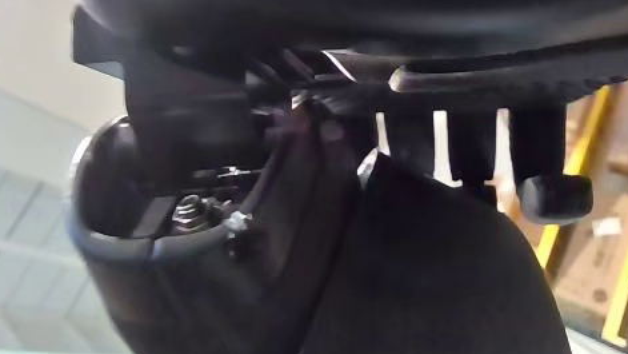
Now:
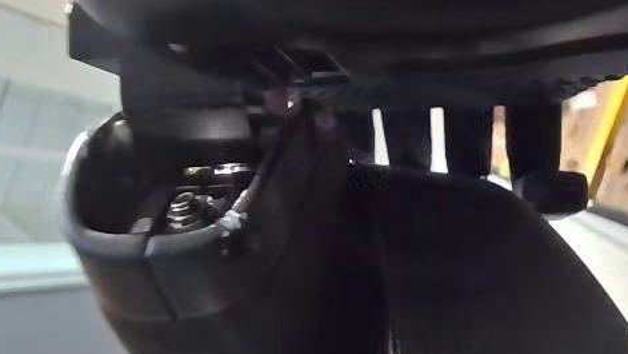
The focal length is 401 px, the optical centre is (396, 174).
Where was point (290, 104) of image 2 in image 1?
moved
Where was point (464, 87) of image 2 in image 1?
on the gripper
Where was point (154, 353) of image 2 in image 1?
on the gripper
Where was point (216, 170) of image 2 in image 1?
moved
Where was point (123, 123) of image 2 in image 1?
on the gripper
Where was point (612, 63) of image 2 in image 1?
on the gripper
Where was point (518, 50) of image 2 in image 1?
on the gripper
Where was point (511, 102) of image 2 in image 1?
on the gripper
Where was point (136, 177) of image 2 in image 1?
on the gripper
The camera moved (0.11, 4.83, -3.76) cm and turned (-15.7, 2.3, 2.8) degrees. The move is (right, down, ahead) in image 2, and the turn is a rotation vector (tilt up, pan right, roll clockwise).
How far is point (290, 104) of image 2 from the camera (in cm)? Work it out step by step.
In image 1: it moved, so can't triangulate
Depth by eye: about 6.7 cm
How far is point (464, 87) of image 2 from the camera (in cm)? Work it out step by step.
In image 1: it moves with the camera, so can't triangulate
Depth by eye: about 7.0 cm
